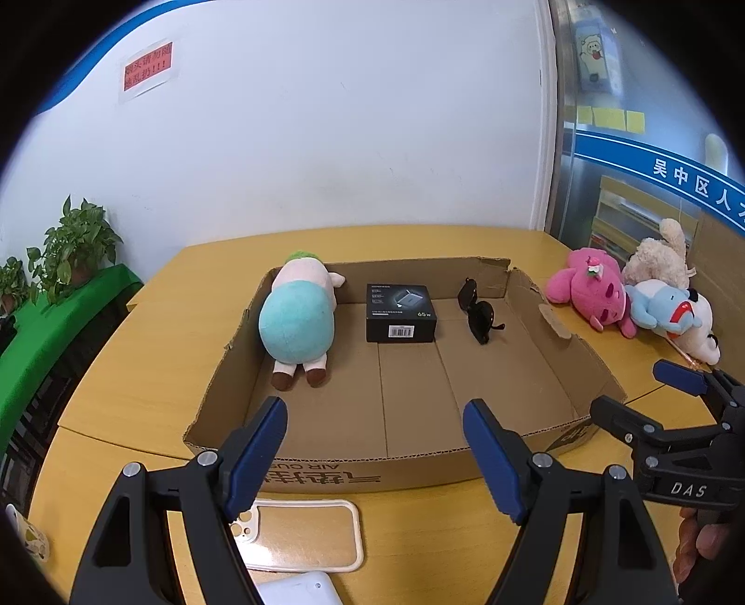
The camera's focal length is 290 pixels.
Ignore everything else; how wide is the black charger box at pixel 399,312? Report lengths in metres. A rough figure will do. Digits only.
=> 0.10
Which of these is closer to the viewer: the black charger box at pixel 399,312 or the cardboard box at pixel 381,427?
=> cardboard box
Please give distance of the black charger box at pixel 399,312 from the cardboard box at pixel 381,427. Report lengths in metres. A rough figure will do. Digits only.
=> 0.17
